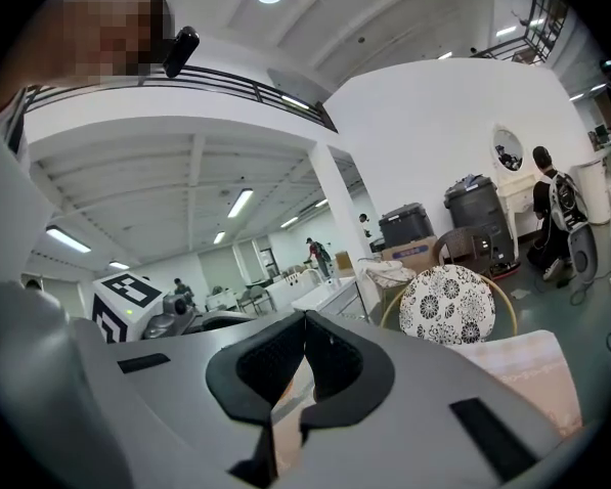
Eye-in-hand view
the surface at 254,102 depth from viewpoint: 50.7 in
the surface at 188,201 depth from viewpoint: 82.6 in
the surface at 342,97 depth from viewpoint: 83.5 in
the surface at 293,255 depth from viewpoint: 205.5 in
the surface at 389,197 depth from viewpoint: 85.5 in
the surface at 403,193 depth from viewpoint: 78.5 in
